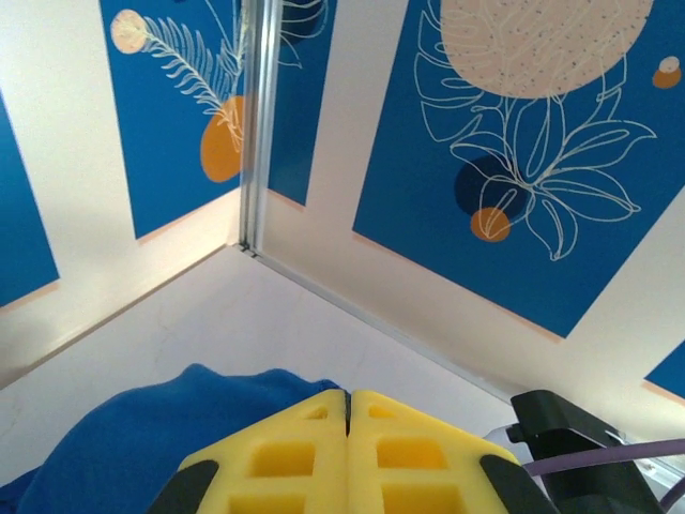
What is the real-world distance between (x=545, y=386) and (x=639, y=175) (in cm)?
40.3

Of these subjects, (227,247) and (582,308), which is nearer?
(582,308)

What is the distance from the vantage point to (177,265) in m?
0.799

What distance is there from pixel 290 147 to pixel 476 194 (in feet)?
1.174

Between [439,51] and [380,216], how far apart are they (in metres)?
0.288

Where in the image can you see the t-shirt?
(130, 450)

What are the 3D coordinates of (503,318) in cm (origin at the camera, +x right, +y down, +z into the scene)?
(27.9, 10.8, 72.9)

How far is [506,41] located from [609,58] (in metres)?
0.121

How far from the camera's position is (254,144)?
80.4cm

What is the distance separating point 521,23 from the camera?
0.520 m

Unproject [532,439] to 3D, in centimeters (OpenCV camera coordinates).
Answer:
(11.0, 10.7, 24.3)

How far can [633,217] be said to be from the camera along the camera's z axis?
0.556 meters

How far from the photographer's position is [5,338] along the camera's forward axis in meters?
0.559

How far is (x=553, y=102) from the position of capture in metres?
0.542

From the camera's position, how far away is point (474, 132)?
2.008 ft

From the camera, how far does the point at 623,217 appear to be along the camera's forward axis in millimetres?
562

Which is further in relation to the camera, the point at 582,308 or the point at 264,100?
the point at 264,100
